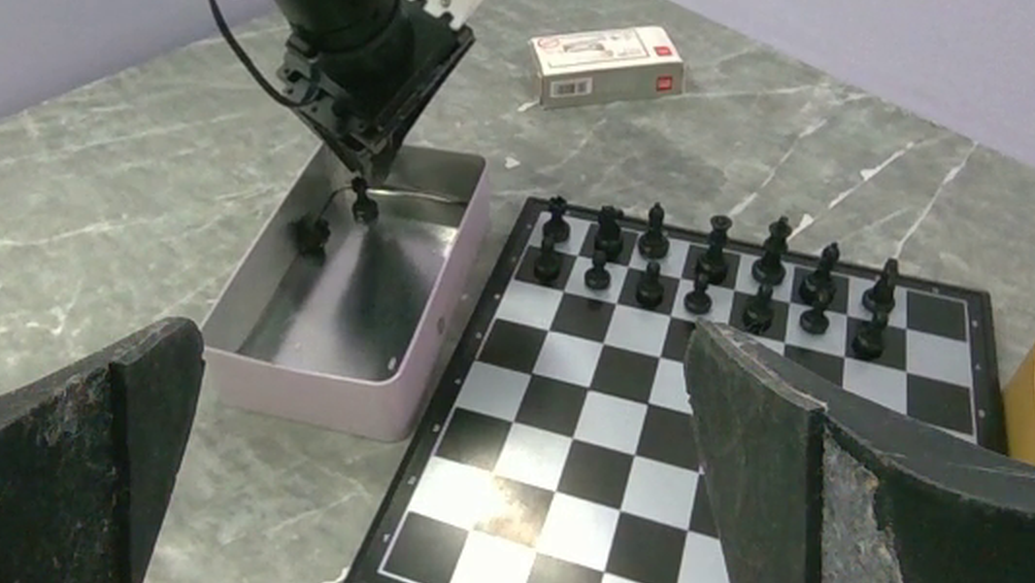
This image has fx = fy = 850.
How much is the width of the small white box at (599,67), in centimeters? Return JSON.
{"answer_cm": 5.6}

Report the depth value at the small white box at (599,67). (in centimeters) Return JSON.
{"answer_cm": 64.6}

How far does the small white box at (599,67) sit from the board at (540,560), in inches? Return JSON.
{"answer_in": 15.3}

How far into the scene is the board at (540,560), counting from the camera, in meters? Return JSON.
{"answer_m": 0.379}

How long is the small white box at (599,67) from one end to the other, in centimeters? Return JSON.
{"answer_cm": 11.5}

